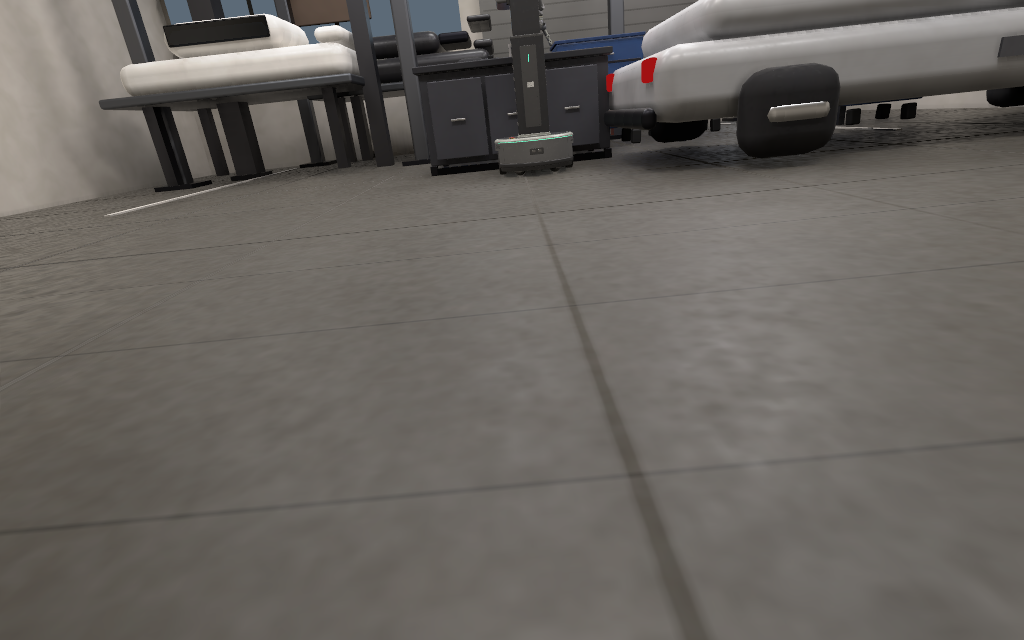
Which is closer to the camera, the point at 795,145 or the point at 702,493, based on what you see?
the point at 702,493

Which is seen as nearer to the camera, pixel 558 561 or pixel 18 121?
pixel 558 561

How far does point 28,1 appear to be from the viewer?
5468mm

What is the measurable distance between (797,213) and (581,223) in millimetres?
759

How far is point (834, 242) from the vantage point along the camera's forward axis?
1441 mm

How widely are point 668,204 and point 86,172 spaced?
22.611 feet

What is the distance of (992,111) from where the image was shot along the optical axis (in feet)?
16.259

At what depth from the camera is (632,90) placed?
351.8 centimetres

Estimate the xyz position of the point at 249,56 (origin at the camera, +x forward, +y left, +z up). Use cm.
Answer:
(553.5, 281.6, 282.6)

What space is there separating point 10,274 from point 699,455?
9.397 feet

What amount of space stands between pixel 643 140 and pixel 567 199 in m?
3.925

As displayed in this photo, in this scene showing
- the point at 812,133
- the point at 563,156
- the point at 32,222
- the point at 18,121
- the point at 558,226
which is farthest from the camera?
the point at 18,121

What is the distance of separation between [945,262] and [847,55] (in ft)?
7.482

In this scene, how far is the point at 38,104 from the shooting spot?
5.467 metres

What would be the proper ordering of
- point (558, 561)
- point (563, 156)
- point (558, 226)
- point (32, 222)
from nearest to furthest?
point (558, 561)
point (558, 226)
point (563, 156)
point (32, 222)

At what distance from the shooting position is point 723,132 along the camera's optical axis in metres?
5.922

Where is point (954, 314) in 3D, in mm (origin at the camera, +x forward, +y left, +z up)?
(944, -809, 10)

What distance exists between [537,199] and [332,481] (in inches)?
87.13

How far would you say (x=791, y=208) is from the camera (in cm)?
189.5

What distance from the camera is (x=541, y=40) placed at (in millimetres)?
3546

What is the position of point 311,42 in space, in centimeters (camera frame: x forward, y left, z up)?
(764.7, 297.1, 411.3)

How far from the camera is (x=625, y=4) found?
7.525m

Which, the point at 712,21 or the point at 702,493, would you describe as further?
the point at 712,21
